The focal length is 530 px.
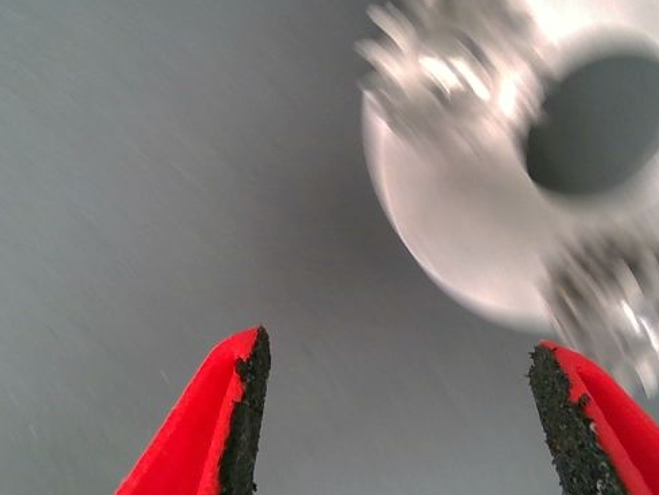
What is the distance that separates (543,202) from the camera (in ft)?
0.496

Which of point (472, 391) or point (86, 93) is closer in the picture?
point (86, 93)

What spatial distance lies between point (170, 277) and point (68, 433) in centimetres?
8.4

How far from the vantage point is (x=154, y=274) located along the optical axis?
0.176m

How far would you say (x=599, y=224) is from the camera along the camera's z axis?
15.2 centimetres

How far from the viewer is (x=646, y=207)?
0.149 metres

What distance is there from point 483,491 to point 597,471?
17.5cm

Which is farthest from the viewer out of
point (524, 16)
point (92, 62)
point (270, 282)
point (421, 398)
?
point (421, 398)

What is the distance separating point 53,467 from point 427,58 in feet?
0.687

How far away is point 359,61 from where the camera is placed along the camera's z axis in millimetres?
144

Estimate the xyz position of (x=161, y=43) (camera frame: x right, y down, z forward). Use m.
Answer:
(-0.047, -0.056, 0.145)

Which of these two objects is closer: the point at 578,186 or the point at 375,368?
the point at 578,186

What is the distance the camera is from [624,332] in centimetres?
16.6

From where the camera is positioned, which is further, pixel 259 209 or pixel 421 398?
pixel 421 398

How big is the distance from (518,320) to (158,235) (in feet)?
0.406

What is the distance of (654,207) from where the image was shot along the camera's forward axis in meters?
0.149

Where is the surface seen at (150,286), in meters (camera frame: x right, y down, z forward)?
(-0.060, 0.013, 0.178)

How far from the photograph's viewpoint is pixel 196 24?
0.142 metres

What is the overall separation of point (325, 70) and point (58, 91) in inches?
3.03

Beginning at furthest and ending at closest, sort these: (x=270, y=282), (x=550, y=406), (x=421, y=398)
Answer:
(x=421, y=398) → (x=270, y=282) → (x=550, y=406)

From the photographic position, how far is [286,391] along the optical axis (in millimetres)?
198

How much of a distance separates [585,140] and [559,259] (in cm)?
3.6

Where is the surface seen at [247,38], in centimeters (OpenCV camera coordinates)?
(-2.3, -5.8, 14.3)
